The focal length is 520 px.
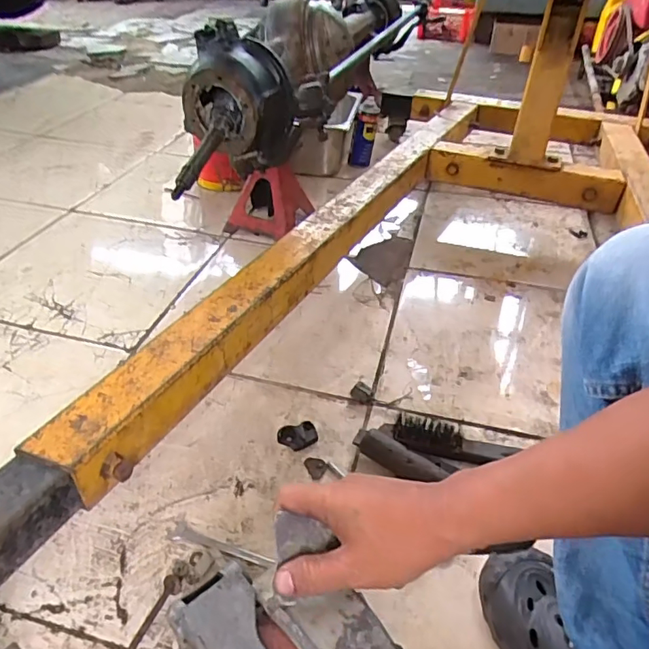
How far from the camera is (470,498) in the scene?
32.0 cm

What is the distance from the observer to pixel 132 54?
7.112 ft

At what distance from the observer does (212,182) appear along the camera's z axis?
1314 millimetres

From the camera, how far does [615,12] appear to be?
1.893 meters

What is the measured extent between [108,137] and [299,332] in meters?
1.010

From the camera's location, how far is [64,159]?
55.03 inches

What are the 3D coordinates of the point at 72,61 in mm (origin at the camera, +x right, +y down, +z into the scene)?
(-983, -1024, 2039)

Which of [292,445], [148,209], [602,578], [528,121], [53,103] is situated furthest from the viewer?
[53,103]

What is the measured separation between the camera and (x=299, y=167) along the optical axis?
139.3cm

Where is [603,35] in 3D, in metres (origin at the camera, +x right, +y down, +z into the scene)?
(1.048, -1.085, 1.963)

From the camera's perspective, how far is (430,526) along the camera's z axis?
323 mm

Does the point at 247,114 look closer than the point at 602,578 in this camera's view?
No

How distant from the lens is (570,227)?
4.155 feet

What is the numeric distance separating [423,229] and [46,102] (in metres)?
1.316

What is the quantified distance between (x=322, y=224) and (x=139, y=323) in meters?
0.363

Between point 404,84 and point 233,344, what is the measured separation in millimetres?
1817

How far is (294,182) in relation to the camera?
1100 mm

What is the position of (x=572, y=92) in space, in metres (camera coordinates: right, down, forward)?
(0.995, -0.930, 2.096)

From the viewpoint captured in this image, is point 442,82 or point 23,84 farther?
point 442,82

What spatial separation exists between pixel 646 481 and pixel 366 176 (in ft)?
2.805

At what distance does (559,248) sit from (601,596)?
90.5 cm

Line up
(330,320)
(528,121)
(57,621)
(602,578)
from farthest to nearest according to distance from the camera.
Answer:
(528,121), (330,320), (57,621), (602,578)
